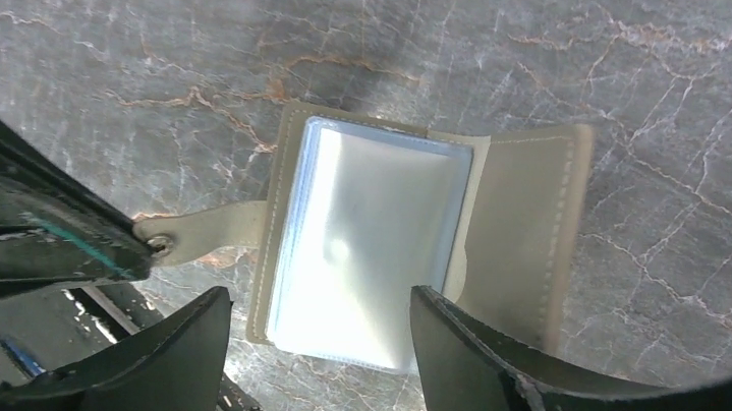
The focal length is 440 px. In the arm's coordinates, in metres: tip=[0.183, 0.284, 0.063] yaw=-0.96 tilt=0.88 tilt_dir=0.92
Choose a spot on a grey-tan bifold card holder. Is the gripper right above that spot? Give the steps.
Grey-tan bifold card holder: pixel (405, 207)
Spot straight below the gripper: (349, 281)
Gap right in the image ~ 0.022 m
Gap up in the image ~ 0.030 m
Image right, in the arm's axes = (cos(yaw), sin(yaw)) = (cos(-0.96), sin(-0.96)) = (0.574, -0.819)
Image up, in the arm's axes = (-sin(yaw), cos(yaw)) = (0.819, 0.574)
Move = gap right * image right + gap up * image up = 0.022 * (0.574, -0.819) + 0.030 * (0.819, 0.574) = (0.037, -0.001) m
Goal = tip + move = (0.183, 0.284) + (0.037, -0.001) = (0.220, 0.283) m
Length of the move = sqrt(0.037**2 + (-0.001)**2) = 0.037 m
Lined up (within 0.02 m)? 0.037 >= 0.02, so no
